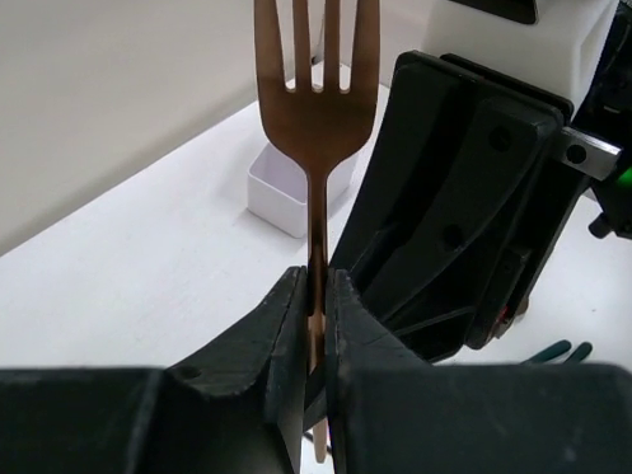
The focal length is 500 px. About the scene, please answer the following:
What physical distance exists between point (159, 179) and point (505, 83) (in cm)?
61.8

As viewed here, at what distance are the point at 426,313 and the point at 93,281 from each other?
0.513 m

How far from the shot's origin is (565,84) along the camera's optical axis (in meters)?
0.150

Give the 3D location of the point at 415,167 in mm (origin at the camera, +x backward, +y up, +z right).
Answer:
(-163, 23, 33)

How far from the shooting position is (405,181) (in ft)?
0.542

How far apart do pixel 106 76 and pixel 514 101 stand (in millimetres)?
557

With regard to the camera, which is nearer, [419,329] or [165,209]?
[419,329]

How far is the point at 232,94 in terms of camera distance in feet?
2.701

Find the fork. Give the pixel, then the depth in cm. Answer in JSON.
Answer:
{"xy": [317, 117], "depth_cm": 12.5}

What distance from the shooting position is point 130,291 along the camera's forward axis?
1.941 ft

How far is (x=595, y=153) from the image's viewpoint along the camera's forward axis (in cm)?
15.0

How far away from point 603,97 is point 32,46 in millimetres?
513

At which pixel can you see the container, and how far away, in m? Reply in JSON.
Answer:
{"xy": [282, 184], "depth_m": 0.690}

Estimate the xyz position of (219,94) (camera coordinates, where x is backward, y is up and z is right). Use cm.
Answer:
(-79.4, 22.7, -15.4)

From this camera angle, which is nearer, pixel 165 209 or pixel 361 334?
pixel 361 334

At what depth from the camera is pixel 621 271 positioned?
0.709 metres

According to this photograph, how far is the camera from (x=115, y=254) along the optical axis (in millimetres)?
620

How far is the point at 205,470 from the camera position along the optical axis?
0.048 metres

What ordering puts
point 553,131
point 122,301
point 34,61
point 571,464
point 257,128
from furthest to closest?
point 257,128
point 122,301
point 34,61
point 553,131
point 571,464
